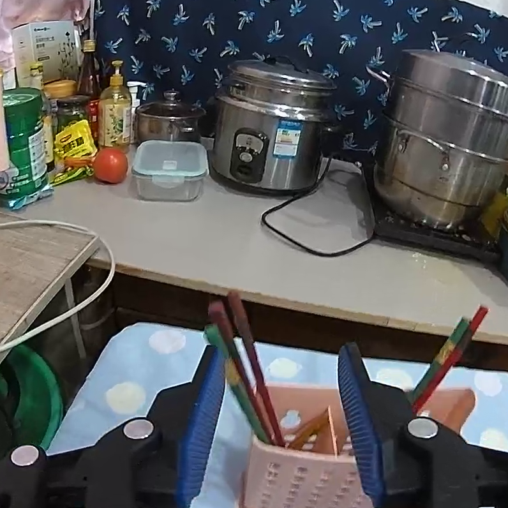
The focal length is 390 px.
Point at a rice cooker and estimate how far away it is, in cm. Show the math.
Location: (273, 138)
Edges: (215, 118), (322, 138)
Apparent size = √((322 − 215)² + (138 − 118)²) = 109 px
True size ≈ 22.3 cm
Depth = focal length × true size / apparent size = 390 × 22.3 / 109 = 79.8 cm
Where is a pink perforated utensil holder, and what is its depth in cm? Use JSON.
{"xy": [311, 482], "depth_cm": 25.4}
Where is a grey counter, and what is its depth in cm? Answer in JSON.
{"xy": [216, 246], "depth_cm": 62.8}
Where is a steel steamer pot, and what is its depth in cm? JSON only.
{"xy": [452, 144], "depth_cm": 61.7}
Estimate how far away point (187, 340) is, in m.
0.499
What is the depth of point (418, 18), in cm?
81.6
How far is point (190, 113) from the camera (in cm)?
91.0
